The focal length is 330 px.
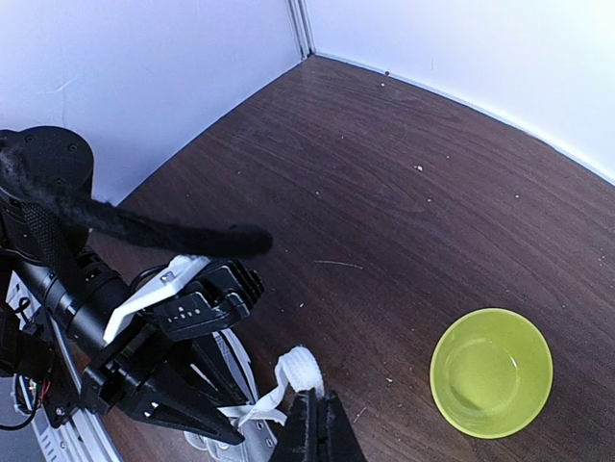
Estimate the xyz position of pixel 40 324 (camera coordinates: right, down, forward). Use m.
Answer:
(-0.429, 0.151, 0.375)

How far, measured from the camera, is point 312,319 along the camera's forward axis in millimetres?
332

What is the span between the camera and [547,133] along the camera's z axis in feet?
1.31

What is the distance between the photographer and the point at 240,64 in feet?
1.94

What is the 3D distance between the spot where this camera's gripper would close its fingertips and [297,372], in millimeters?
13

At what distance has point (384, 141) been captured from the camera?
0.46 m

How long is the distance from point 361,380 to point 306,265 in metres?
0.14

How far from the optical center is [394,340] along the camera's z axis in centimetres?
30.5

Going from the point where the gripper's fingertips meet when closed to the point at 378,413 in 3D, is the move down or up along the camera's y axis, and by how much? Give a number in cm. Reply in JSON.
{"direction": "down", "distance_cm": 11.7}

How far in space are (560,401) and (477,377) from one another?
10.3cm

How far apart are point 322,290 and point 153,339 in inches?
8.18

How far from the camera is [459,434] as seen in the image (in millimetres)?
239

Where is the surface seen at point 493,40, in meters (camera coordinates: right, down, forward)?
(0.265, -0.275, 0.371)

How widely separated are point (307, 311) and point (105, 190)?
0.43m

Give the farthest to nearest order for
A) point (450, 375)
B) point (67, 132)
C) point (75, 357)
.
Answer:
point (75, 357) → point (450, 375) → point (67, 132)

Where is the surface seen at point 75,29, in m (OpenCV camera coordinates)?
(-0.350, -0.295, 0.329)

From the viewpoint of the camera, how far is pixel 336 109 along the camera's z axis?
51.6cm

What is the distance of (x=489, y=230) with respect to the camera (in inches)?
13.67

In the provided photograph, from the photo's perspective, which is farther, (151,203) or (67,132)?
(151,203)

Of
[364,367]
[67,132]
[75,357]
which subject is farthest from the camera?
[75,357]

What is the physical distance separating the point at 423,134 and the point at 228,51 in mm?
398

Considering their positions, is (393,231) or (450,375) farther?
(393,231)

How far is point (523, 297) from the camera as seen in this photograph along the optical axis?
0.972 feet

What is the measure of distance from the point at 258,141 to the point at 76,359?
0.43 metres

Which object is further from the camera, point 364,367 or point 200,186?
point 200,186

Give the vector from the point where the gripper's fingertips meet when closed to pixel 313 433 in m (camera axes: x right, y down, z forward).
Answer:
(-0.001, -0.004, -0.022)

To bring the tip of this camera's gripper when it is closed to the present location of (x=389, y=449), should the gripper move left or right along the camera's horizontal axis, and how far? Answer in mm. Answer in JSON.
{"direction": "right", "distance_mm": 69}
